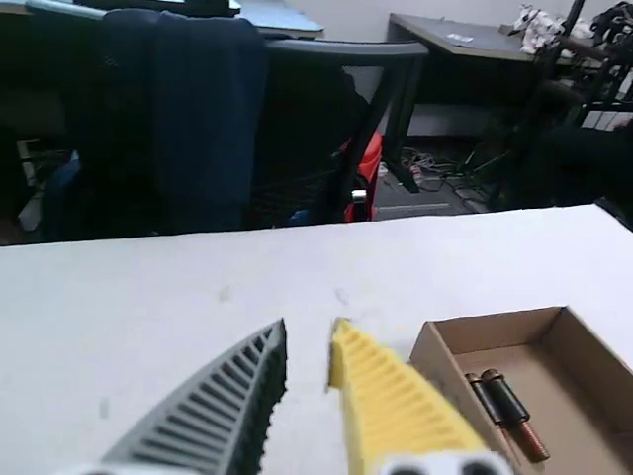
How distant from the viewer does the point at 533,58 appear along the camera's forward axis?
1887 mm

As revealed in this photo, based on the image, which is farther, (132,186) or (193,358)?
(132,186)

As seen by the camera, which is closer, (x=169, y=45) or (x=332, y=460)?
(x=332, y=460)

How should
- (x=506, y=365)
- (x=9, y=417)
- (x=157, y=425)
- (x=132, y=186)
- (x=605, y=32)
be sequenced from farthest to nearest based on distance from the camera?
1. (x=605, y=32)
2. (x=132, y=186)
3. (x=506, y=365)
4. (x=9, y=417)
5. (x=157, y=425)

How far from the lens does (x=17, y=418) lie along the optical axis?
306mm

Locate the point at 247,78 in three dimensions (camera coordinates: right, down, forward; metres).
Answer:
(-0.084, -0.192, 0.532)

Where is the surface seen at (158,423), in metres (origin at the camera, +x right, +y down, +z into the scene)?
(-0.031, 0.035, 0.086)

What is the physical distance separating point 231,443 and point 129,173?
61.2cm

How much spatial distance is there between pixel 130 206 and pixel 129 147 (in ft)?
0.357

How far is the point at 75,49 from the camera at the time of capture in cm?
54.0

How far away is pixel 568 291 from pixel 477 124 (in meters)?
2.403

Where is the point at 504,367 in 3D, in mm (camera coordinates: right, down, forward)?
(164, 112, 394)

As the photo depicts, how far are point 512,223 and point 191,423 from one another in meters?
0.595

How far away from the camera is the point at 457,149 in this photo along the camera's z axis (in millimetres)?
2605

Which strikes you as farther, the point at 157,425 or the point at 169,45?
the point at 169,45

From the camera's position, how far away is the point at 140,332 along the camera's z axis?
0.378 meters

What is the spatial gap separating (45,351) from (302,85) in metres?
0.444

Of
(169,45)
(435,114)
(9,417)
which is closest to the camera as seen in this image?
(9,417)

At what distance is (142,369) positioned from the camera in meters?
0.349

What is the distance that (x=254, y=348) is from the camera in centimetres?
11.0

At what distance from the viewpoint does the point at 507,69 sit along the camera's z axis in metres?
2.324

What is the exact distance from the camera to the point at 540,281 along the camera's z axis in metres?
0.507

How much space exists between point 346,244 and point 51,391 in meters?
0.312
